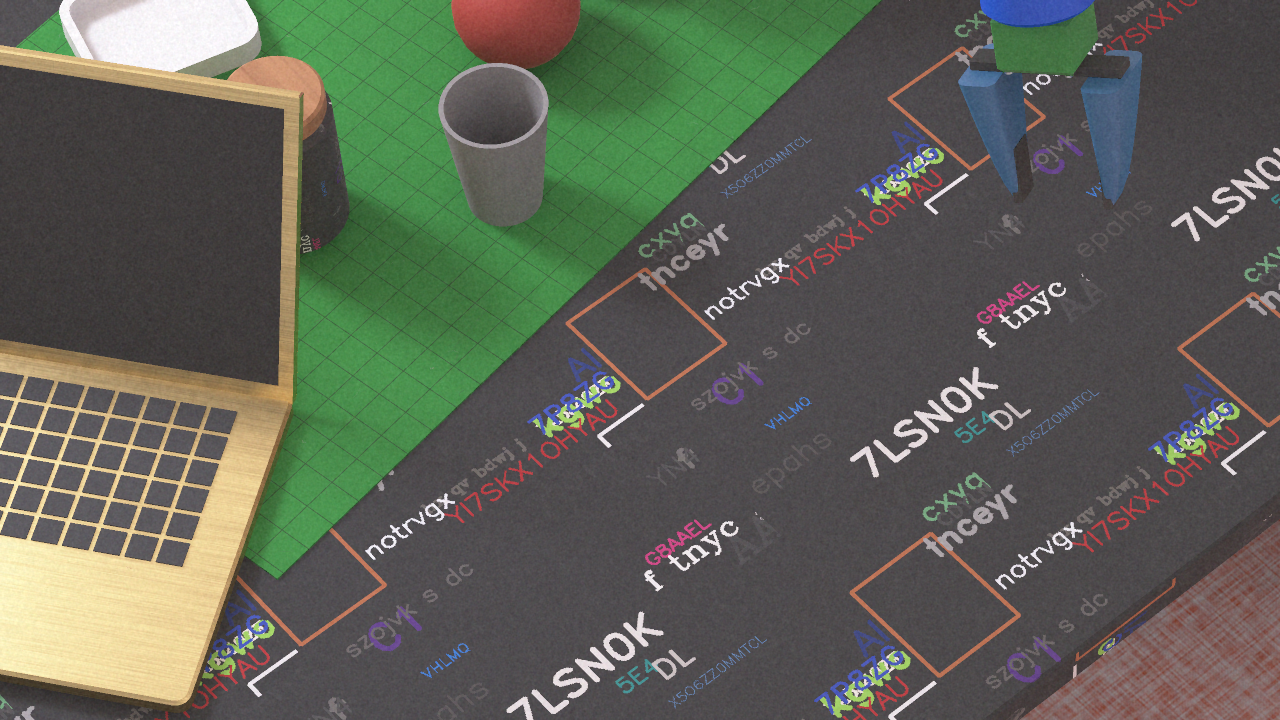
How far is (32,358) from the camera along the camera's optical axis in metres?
2.650

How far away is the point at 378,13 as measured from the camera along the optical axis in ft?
9.216

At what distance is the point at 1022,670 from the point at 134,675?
501 millimetres

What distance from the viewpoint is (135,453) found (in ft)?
8.541

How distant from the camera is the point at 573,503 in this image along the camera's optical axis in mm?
2583

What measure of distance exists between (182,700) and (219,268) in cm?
26.0

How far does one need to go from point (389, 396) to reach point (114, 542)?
0.618 ft

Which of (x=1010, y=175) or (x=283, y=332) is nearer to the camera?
(x=1010, y=175)

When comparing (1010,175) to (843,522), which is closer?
(1010,175)

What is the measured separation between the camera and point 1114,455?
2.582 meters

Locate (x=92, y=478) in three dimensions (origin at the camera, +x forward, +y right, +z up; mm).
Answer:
(2595, -319, -69)

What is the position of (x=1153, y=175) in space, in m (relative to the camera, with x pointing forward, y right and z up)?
(2.701, 0.312, 0.112)

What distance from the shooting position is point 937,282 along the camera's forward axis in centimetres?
266.2

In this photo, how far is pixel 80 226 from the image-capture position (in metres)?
2.600

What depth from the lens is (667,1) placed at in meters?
2.802

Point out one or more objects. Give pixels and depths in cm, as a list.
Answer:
- tray [163, 33]: 280.5 cm

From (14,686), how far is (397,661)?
0.219 meters
